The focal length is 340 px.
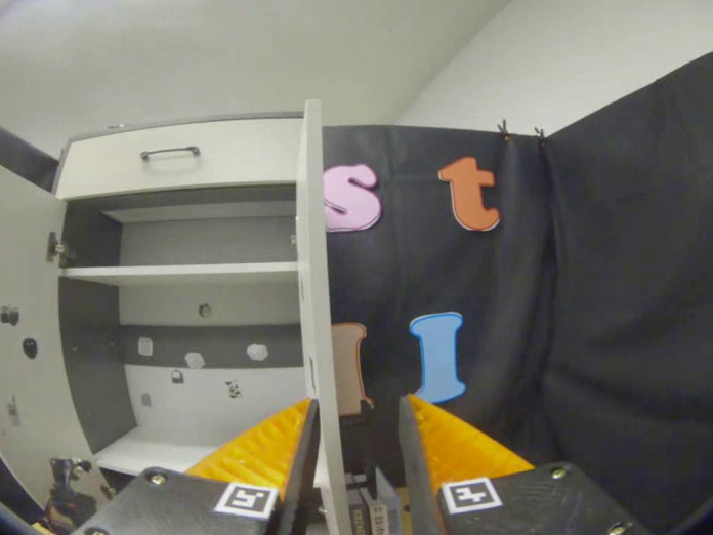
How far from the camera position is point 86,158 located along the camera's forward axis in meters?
0.465

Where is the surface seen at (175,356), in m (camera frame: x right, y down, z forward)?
(-0.449, 0.252, 0.705)

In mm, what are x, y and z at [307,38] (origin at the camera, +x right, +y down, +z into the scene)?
(-370, -1966, 1910)

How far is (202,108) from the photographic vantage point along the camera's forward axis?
2501 mm

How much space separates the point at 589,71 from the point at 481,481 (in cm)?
168.5

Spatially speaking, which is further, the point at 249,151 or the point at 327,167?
the point at 327,167

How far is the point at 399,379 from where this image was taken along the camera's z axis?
2.655 ft

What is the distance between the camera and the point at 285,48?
1.990m

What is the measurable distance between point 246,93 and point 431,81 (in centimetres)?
173.1

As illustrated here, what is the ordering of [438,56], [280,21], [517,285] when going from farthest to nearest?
[438,56] > [280,21] > [517,285]

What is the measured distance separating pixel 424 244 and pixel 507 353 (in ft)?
1.377

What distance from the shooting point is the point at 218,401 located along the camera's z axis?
2.309 feet

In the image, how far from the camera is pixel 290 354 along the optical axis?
2.517ft

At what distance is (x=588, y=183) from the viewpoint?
856mm

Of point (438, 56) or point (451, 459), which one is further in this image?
point (438, 56)

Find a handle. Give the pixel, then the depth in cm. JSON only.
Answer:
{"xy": [170, 153], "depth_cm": 50.7}

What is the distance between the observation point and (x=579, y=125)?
3.066 feet

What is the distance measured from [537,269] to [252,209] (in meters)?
0.817
